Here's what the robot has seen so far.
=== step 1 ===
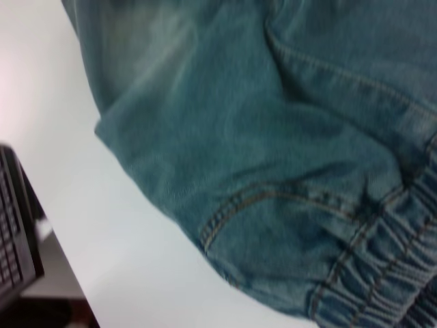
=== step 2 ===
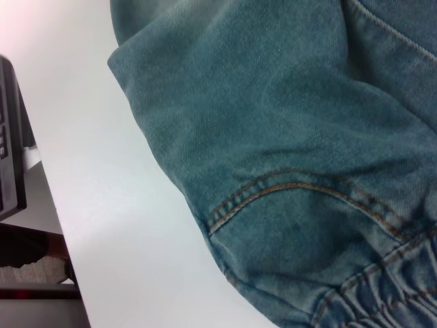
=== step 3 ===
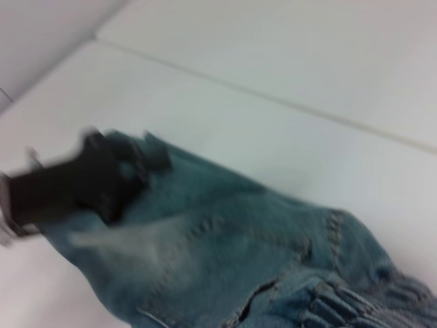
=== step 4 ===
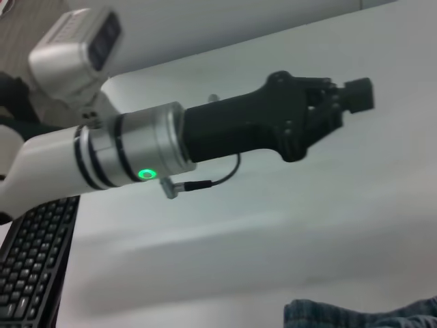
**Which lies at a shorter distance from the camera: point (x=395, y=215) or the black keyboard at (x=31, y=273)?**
Point (x=395, y=215)

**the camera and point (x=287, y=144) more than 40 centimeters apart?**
No

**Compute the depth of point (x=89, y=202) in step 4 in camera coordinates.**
Around 46.1 centimeters

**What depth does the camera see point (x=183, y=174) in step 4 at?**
Around 44.8 centimeters

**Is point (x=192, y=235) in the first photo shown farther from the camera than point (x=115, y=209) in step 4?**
No

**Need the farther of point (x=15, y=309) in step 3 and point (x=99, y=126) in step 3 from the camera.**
Point (x=99, y=126) in step 3

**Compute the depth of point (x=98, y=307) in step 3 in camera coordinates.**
Around 40.3 centimeters

